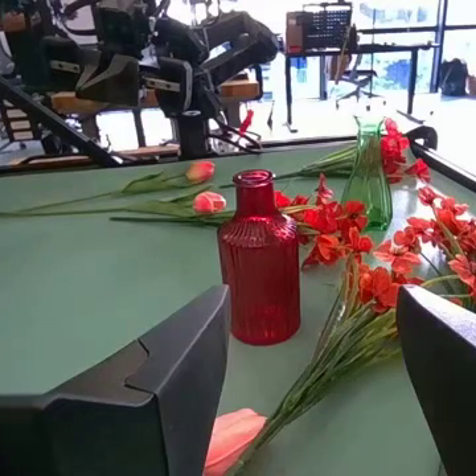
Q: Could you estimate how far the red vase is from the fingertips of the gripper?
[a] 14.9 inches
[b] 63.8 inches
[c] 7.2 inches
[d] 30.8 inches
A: c
